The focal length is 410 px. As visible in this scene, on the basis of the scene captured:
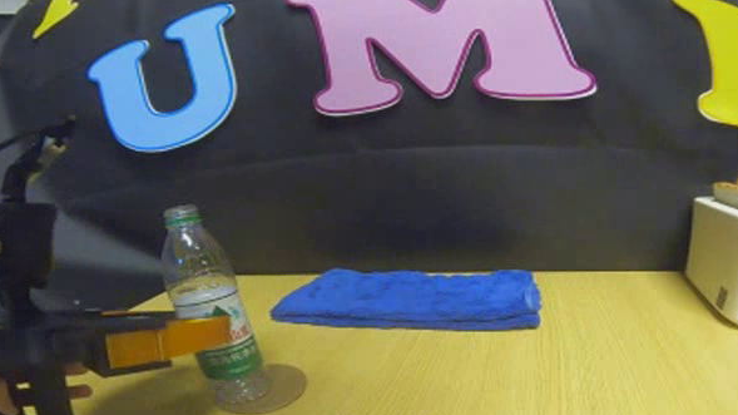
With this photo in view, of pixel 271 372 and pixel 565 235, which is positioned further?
pixel 565 235

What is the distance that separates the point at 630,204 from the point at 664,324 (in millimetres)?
225

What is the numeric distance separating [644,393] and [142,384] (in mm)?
560

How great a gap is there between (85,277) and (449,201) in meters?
0.808

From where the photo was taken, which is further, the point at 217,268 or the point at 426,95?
the point at 426,95

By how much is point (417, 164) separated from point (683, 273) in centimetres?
49.1

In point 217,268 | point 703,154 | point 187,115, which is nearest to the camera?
point 217,268

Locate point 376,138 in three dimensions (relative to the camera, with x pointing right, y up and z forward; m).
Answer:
(0.011, 0.118, 0.593)

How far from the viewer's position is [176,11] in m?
0.587

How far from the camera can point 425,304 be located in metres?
0.493

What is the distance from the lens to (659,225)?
20.38 inches

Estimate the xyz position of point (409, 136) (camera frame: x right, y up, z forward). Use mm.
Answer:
(57, 121, 581)

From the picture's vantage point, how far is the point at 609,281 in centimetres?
53.0

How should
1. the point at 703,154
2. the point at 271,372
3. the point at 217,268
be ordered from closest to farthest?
the point at 217,268
the point at 271,372
the point at 703,154

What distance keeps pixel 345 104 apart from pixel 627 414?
56.0 cm

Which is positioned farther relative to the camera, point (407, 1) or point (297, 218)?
point (297, 218)

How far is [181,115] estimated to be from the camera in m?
0.636

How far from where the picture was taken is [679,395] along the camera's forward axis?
242mm

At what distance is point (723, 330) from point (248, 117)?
2.503 ft

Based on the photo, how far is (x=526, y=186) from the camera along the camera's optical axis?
563mm

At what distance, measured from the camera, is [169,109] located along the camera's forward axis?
0.640 metres

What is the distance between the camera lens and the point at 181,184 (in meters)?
0.682

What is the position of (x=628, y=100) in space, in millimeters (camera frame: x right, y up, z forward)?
(366, 199, 479)
